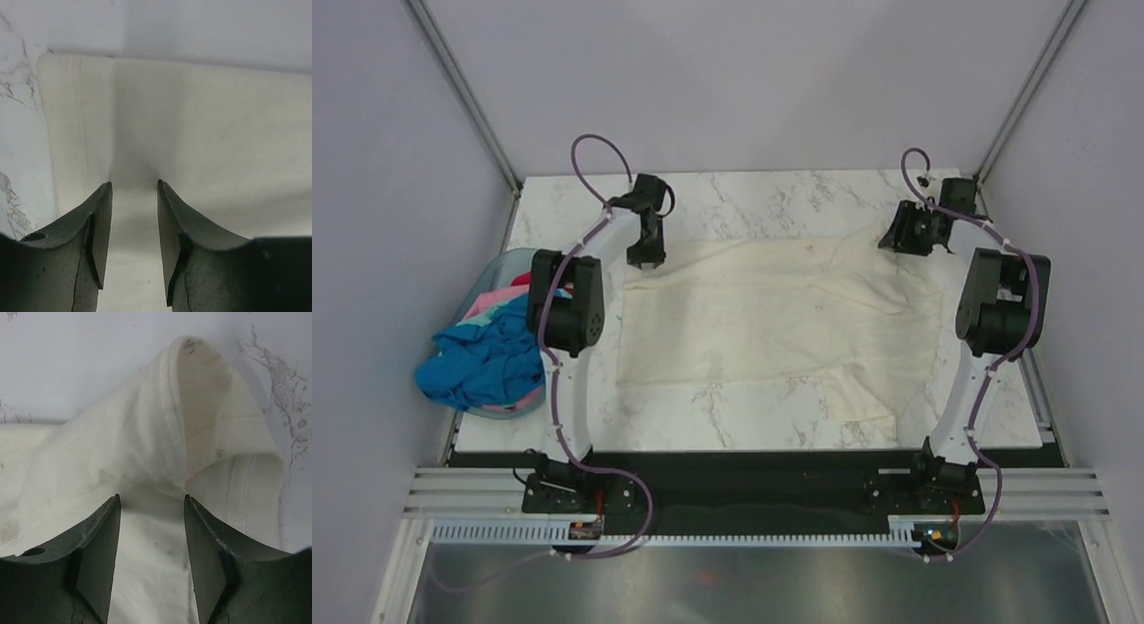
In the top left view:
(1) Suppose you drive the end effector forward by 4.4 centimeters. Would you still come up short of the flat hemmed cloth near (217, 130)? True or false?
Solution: false
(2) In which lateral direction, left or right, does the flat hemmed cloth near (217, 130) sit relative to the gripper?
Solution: right
